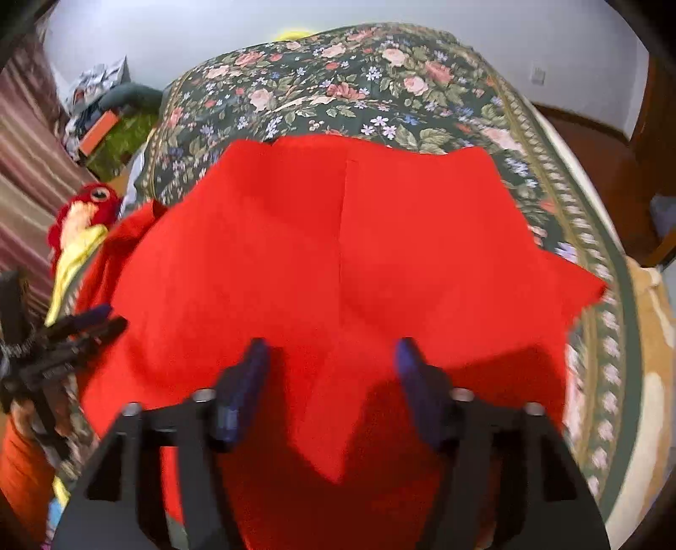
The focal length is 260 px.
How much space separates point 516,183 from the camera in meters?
0.183

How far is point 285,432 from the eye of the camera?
94 mm

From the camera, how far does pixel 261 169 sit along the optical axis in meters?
0.180

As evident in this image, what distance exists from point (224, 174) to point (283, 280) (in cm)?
11.0

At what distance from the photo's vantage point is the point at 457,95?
266 millimetres

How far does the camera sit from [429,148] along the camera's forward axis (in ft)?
0.637

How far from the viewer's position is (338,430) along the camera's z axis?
92 mm

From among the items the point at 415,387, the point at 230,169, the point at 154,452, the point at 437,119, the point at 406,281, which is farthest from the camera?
the point at 437,119

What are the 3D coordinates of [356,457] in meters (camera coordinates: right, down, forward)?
(0.010, 0.069, 0.085)

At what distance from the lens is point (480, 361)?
93mm

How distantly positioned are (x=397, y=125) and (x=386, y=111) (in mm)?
26

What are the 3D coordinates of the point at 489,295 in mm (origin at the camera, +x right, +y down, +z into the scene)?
(75, 7, 106)

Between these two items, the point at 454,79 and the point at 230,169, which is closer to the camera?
the point at 230,169

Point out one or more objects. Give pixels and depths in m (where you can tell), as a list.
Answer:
- dark floral spread (380,93): 0.281 m
- red plush toy (91,201)

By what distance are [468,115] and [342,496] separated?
1.284ft

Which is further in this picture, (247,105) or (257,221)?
(247,105)

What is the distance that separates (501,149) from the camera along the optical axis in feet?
0.697

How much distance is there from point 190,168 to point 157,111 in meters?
1.540
